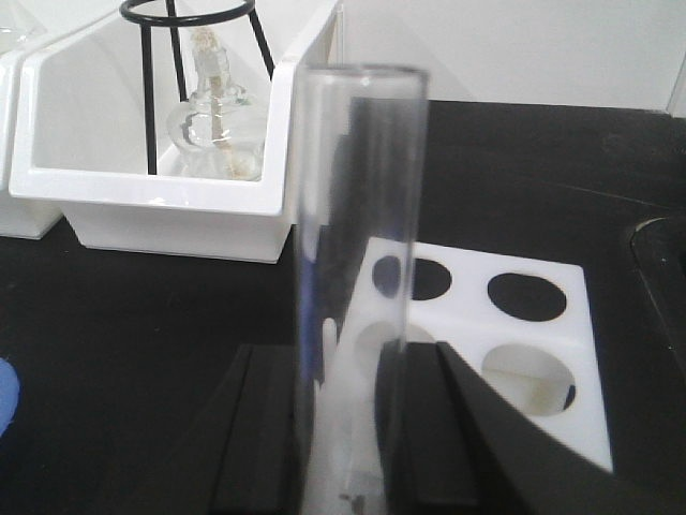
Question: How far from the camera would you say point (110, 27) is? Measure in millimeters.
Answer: 351 millimeters

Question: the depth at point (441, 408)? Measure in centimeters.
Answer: 9.1 centimeters

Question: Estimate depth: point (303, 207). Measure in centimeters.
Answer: 8.1 centimeters

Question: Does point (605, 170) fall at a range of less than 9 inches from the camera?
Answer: no

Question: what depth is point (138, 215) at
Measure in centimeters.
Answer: 31.1 centimeters

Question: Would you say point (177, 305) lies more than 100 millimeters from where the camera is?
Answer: yes

